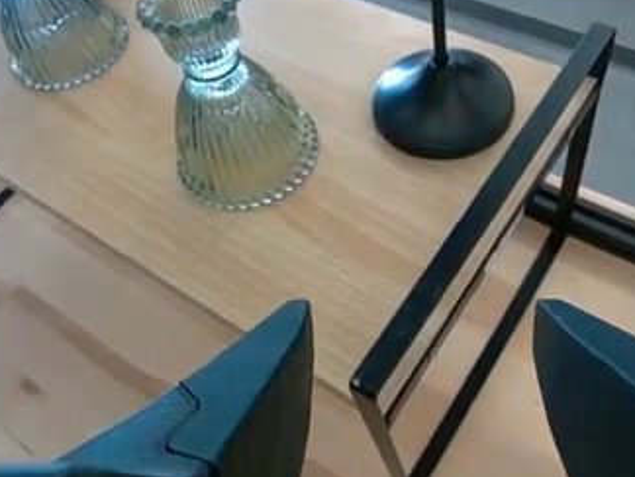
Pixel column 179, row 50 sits 0.251 m from the camera.
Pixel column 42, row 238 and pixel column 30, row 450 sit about 0.165 m from each other.
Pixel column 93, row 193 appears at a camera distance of 0.322 m.
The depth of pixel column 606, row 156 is 1.483 m.
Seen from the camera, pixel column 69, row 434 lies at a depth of 0.416 m.
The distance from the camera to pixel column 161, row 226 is 0.302 m.
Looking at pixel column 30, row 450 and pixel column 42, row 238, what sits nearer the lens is pixel column 30, row 450.
